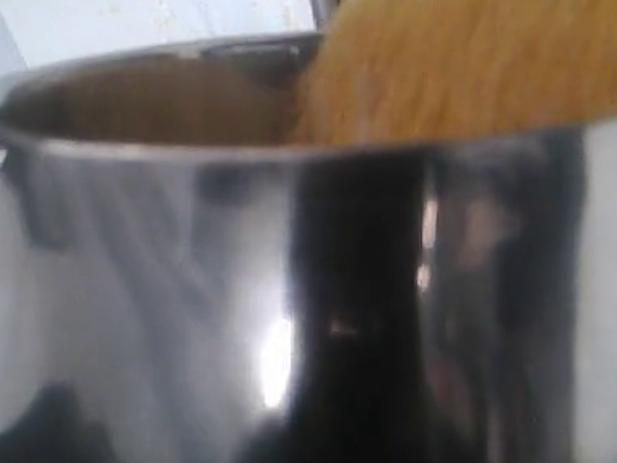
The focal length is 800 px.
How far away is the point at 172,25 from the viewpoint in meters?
0.42

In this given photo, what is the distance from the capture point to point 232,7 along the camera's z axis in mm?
375

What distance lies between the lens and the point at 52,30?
56.0 centimetres

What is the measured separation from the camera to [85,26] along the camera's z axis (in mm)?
515

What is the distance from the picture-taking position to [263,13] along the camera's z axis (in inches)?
13.95
